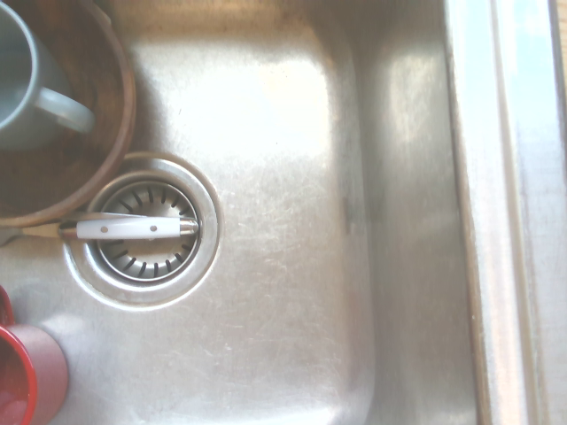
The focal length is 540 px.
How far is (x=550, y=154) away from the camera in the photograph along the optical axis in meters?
0.208

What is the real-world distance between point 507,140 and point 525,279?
2.11 inches

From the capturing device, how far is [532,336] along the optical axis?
20.1 cm

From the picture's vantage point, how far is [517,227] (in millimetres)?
204

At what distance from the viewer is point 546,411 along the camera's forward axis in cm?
19.7

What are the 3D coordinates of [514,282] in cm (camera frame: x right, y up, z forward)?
(8.6, -2.8, 20.3)

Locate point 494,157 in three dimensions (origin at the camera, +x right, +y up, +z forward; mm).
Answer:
(81, 20, 209)

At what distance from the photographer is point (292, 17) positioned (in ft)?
1.260

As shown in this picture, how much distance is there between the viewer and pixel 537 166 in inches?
8.18

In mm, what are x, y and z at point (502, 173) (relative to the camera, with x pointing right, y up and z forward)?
(84, 13, 208)

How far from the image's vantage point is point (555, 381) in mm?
197

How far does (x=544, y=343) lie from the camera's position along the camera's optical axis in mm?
201

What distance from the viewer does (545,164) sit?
0.682ft
